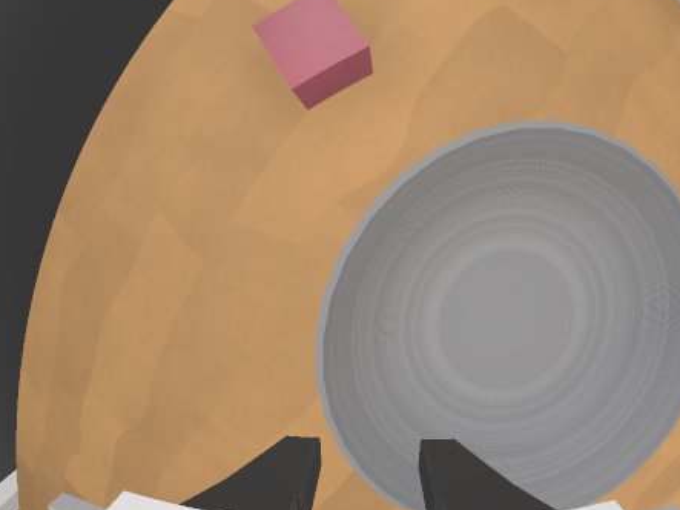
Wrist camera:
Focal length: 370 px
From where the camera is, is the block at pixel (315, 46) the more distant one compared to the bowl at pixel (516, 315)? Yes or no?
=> No
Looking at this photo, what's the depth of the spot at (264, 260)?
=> About 8.0 inches from the camera.
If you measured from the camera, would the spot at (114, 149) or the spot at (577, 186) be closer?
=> That would be the spot at (577, 186).
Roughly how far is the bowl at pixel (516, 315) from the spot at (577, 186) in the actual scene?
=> approx 3.1 inches
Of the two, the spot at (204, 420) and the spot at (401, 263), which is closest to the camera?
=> The spot at (401, 263) sits closer.
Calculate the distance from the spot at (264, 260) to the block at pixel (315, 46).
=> Roughly 4.5 inches in a straight line.
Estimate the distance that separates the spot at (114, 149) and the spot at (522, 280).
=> Just about 10.3 inches.
